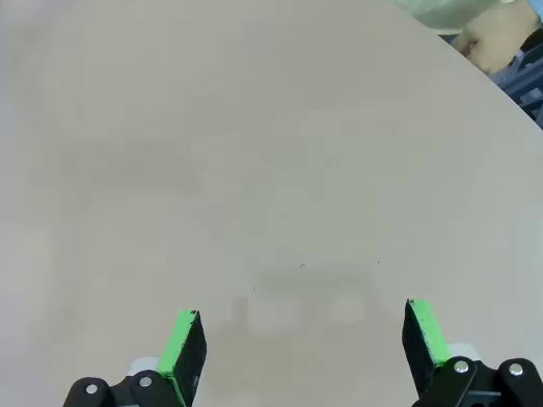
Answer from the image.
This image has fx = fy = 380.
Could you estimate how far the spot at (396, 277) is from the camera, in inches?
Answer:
Roughly 11.3 in
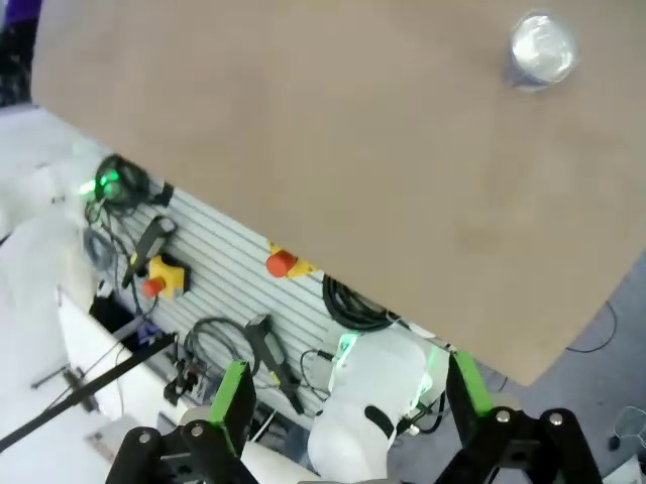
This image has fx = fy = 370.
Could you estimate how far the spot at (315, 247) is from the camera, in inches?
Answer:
Roughly 18.8 in
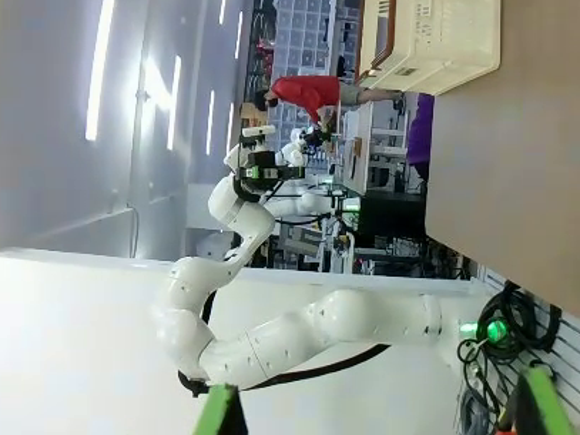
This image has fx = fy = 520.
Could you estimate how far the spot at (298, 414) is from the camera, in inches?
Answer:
Roughly 81.1 in
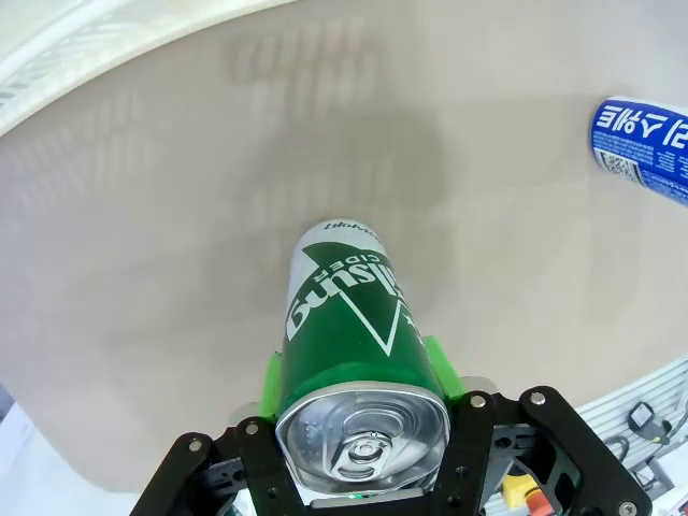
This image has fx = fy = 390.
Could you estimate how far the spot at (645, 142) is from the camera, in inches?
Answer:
Roughly 6.0 in
